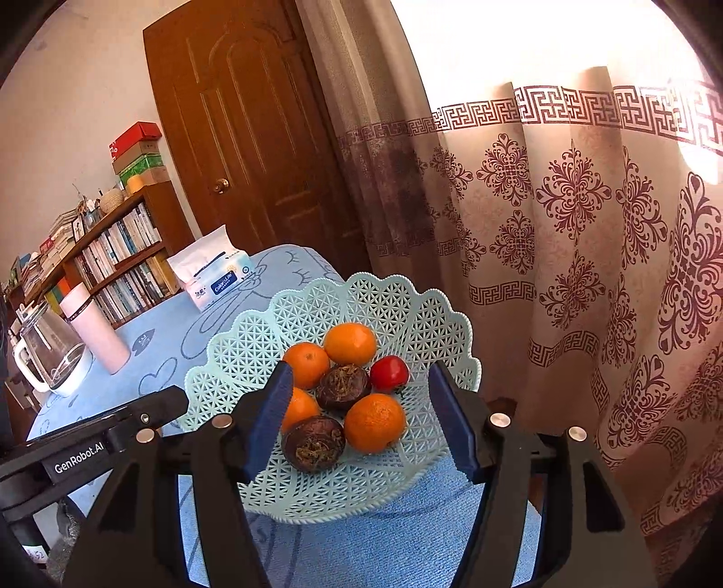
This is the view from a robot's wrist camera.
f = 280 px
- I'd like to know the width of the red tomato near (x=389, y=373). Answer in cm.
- about 2.9 centimetres
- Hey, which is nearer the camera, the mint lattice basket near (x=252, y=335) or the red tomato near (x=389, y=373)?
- the red tomato
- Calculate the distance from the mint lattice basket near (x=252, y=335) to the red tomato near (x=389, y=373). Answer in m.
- about 0.135 metres
